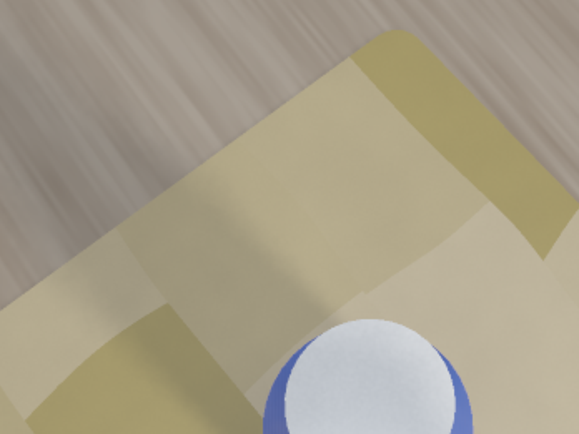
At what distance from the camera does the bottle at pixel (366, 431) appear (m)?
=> approximately 0.174 m
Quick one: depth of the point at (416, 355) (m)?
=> approximately 0.178 m
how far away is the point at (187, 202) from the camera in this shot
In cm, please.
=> approximately 28.9 cm
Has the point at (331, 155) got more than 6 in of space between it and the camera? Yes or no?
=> yes
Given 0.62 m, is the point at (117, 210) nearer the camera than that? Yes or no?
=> yes
